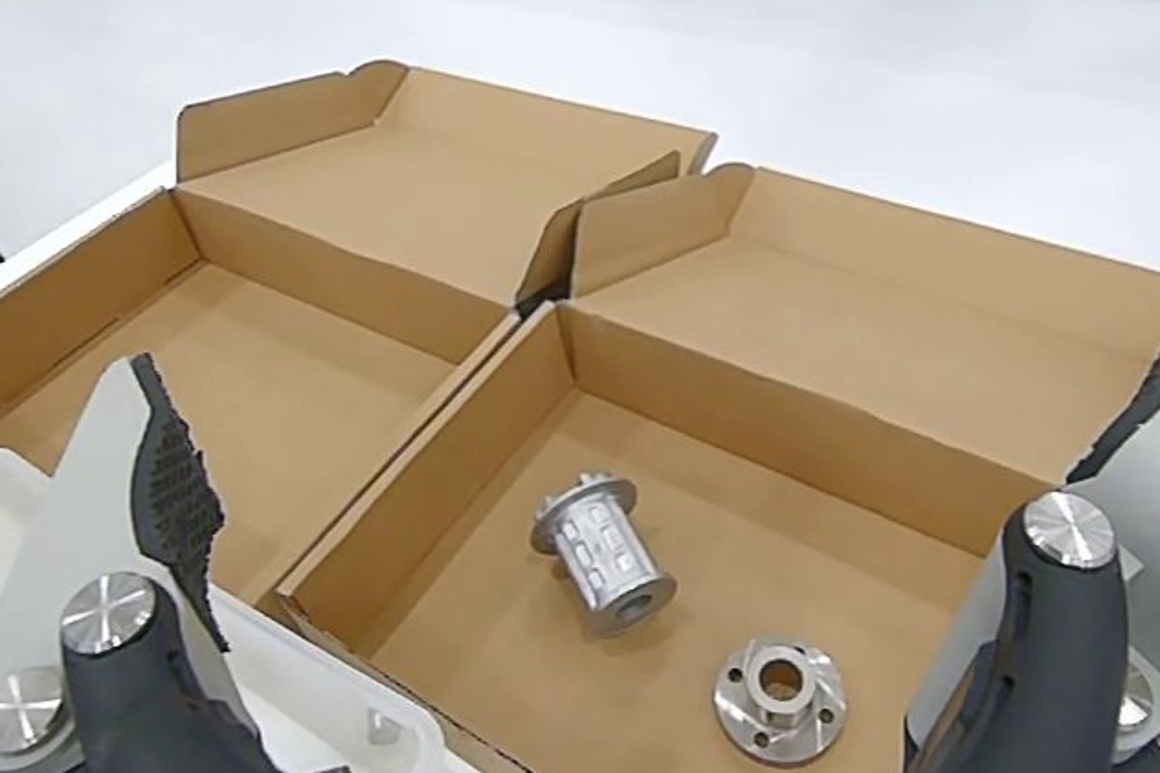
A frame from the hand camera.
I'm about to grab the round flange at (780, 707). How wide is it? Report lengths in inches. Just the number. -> 2.2
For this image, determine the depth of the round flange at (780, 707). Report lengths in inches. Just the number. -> 14.6
